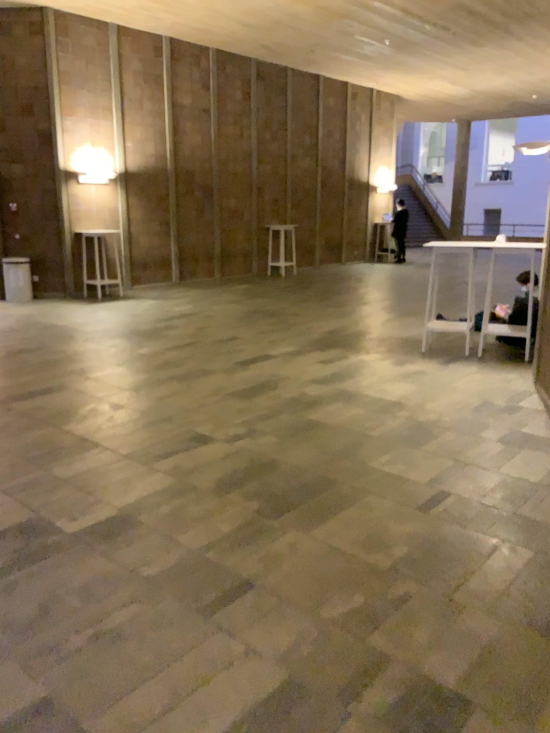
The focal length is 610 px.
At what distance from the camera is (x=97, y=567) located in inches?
108

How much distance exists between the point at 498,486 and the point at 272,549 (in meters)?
1.46

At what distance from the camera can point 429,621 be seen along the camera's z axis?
2.39 m

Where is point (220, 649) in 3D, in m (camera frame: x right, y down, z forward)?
(-0.19, 1.07, 2.24)

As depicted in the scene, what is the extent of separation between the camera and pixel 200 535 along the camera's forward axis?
3021 millimetres

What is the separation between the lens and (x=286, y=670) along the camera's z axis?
2.15 meters

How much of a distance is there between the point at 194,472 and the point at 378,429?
57.1 inches

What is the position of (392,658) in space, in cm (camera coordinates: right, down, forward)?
(42, 107, 219)

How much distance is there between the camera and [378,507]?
3322 mm

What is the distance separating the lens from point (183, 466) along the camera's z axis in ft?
12.6

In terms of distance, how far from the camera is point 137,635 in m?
2.31

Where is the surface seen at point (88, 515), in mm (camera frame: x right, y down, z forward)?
(-966, 820, 3207)

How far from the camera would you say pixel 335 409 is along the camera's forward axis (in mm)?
4910

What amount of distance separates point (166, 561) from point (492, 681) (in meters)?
1.43

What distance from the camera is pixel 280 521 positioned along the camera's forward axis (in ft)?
10.4

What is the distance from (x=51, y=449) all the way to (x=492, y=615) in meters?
2.90

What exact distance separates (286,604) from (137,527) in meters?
0.96
